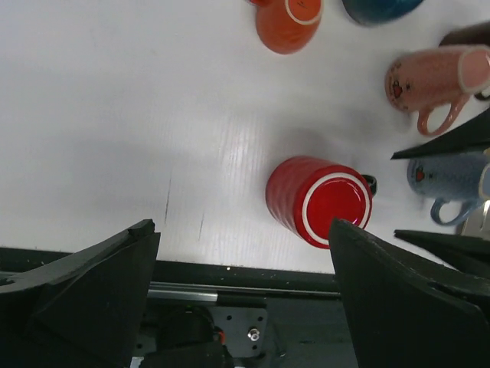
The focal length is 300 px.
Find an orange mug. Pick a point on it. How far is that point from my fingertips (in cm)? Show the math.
Where the fingertips would meet: pixel (243, 223), depth ≈ 14.9 cm
Orange mug: pixel (288, 23), depth ≈ 27.7 cm
Ahead = object depth - fingertip depth = 27.7 - 14.9 = 12.8 cm
Right of the fingertips ≈ 4.0 cm
Down from the fingertips ≈ -17.0 cm
Distance = √(ahead² + right² + down²) = √(12.8² + 4.0² + (-17.0)²) = 21.7 cm
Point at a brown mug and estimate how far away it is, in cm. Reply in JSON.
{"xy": [473, 34], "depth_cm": 33.2}
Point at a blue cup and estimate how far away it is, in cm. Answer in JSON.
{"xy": [366, 11], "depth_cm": 30.9}
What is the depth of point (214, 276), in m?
0.36
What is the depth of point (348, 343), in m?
0.42
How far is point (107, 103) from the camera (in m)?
0.30
